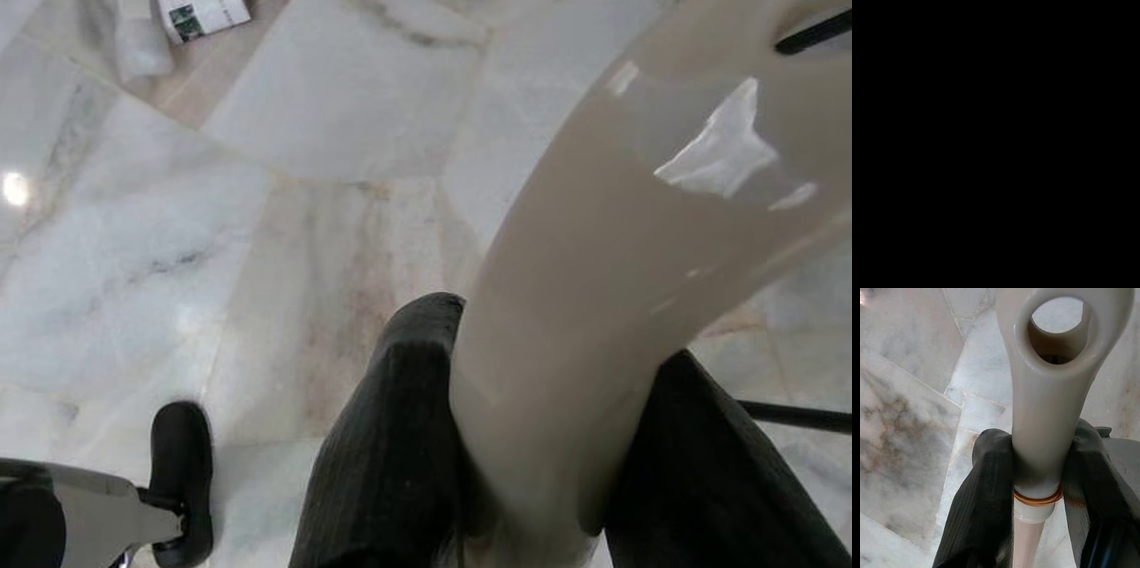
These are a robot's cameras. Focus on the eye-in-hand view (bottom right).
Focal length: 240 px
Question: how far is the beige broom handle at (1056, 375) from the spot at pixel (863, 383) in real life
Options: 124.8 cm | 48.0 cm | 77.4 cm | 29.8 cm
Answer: 77.4 cm

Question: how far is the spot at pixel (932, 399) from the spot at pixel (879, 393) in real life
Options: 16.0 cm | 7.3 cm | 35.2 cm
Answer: 16.0 cm

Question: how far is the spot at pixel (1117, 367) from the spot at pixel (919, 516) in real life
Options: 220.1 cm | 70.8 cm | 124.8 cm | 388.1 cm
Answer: 70.8 cm

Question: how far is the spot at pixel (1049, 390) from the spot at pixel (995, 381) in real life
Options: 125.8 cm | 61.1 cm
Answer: 61.1 cm

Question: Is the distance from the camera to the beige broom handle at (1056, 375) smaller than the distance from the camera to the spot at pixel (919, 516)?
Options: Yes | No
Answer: Yes

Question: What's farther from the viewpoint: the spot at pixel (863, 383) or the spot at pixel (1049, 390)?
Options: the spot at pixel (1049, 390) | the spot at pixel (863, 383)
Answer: the spot at pixel (863, 383)

